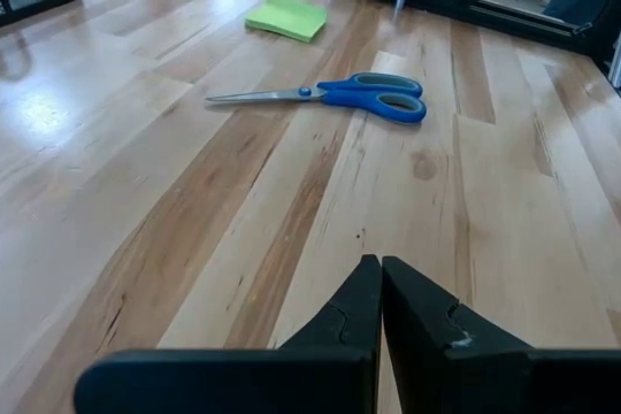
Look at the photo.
* **the scissors offset above or below gripper aim (wrist camera):** Up by 40 millimeters
* **forward end effector travel left to the scissors:** 252 millimeters
